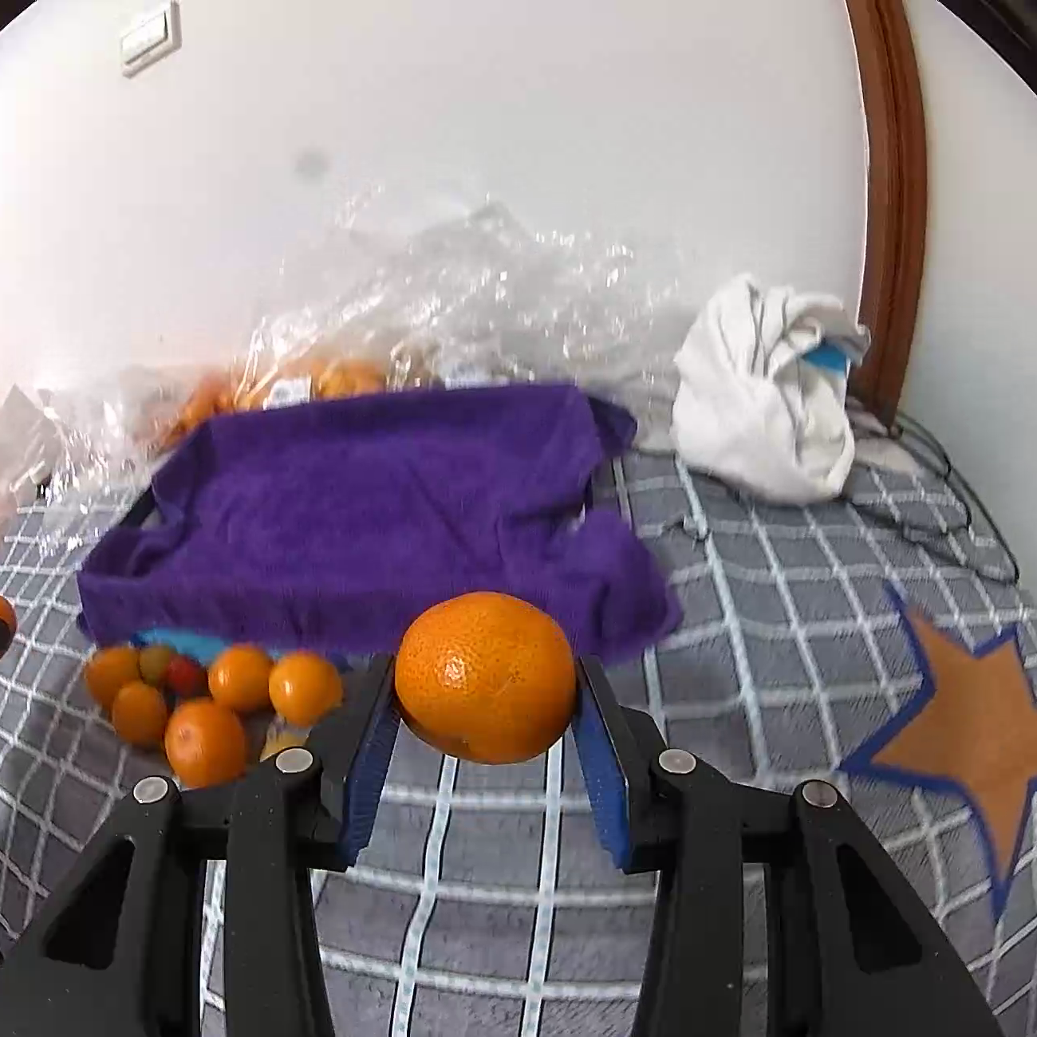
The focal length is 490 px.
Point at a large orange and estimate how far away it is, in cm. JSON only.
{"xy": [486, 682], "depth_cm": 9.8}
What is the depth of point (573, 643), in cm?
20.6
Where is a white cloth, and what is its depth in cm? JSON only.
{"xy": [761, 419], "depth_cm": 24.9}
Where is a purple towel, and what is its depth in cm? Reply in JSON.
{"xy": [313, 523], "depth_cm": 30.8}
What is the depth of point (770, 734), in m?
0.165
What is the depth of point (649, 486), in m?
0.301
